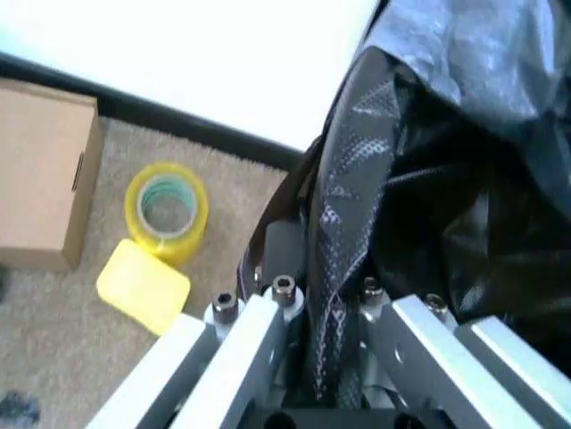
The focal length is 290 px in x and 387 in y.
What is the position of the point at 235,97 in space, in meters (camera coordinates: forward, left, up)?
(0.475, 0.080, 0.145)

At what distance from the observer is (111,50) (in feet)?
1.384

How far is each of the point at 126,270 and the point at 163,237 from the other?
60 millimetres

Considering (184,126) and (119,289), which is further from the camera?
(184,126)

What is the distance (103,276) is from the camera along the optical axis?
39.6 cm

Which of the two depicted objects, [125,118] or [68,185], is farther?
[125,118]

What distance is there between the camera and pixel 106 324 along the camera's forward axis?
1.314 ft

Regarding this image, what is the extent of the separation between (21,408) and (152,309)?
0.509 ft

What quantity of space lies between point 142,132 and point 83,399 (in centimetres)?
32.5

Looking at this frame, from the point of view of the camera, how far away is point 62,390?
0.357 meters

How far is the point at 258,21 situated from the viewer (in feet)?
1.280

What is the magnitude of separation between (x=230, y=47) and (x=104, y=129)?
25.3 centimetres

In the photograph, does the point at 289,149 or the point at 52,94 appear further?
the point at 289,149

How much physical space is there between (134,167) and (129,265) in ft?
0.479

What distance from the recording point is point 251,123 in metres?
0.511

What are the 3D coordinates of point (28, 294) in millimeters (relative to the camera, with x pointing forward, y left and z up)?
(377, 335, -77)

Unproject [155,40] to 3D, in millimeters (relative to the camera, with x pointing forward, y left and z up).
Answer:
(411, 183, 187)

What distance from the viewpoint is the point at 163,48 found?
419 millimetres

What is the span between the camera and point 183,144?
21.30 inches

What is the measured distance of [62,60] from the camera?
434 mm

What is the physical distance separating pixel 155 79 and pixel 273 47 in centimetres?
19.1
